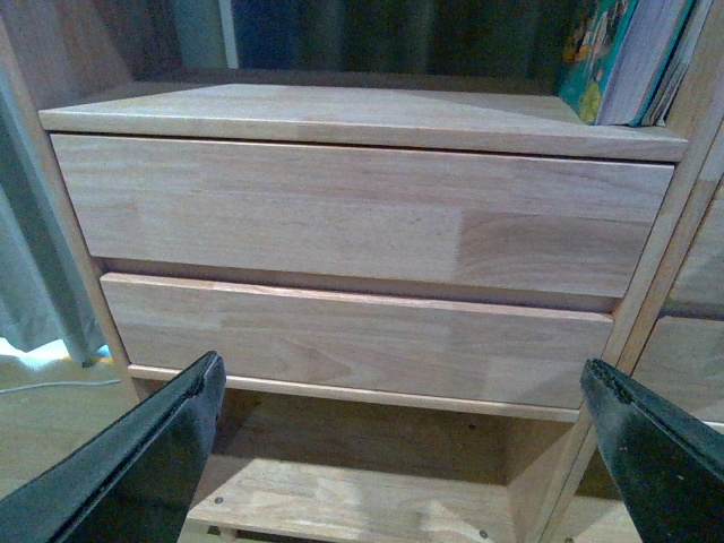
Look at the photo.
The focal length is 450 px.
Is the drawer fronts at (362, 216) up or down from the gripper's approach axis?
down

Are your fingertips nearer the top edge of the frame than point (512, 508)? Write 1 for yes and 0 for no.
1

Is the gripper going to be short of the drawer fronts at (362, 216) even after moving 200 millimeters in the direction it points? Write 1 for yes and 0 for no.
1

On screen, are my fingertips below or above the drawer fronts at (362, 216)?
below

